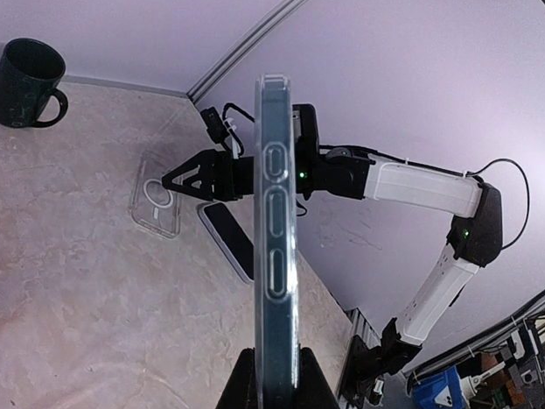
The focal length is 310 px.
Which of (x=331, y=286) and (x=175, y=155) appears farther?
(x=331, y=286)

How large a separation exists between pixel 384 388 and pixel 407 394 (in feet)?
0.522

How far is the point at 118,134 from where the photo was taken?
17.89 inches

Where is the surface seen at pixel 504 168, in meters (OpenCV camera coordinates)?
(0.551, -0.087, 0.589)

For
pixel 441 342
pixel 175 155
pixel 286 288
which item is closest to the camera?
pixel 286 288

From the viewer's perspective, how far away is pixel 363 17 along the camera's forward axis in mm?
638

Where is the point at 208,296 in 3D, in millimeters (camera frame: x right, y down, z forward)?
(-88, 127, 409)

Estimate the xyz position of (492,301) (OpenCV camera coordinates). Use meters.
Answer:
(0.583, 0.255, 0.645)

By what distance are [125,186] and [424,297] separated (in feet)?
1.662

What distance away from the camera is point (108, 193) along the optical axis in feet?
1.217

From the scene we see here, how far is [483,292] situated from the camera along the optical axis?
2.144 ft

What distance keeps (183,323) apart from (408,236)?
573 millimetres

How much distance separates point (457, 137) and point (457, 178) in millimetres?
318

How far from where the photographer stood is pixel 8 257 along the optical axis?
0.703 feet

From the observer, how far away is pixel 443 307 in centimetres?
45.1

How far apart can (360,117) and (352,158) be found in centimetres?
35.3

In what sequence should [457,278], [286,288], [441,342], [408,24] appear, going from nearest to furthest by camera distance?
1. [286,288]
2. [457,278]
3. [408,24]
4. [441,342]

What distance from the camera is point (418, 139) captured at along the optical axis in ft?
2.152

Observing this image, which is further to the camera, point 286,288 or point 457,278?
point 457,278

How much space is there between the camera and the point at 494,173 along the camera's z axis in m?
0.601

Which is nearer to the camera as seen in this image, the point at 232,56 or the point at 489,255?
the point at 489,255

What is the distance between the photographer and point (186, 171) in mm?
418

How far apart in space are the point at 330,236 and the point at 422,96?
0.413 meters
